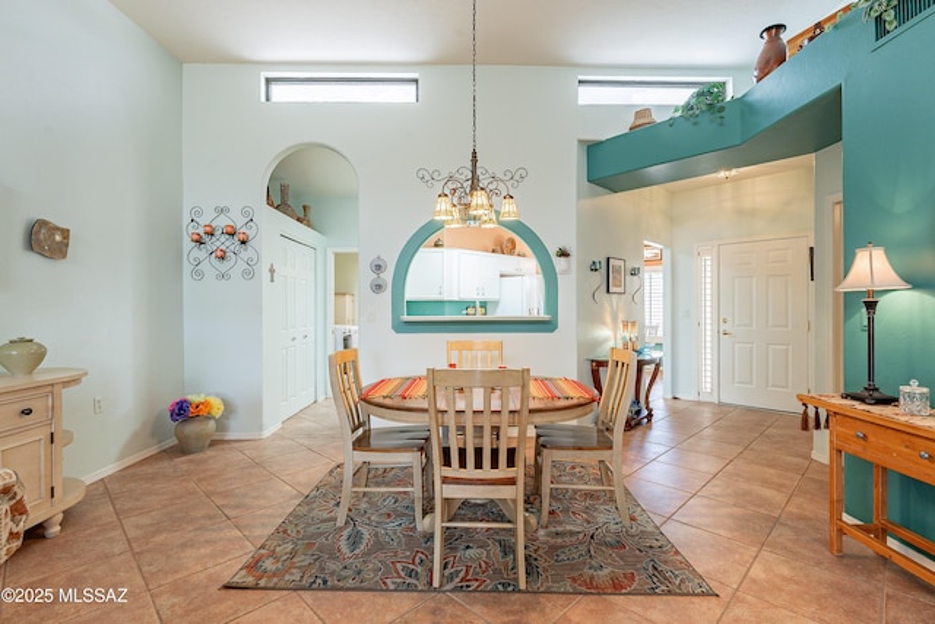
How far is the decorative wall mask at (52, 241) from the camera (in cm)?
267.2
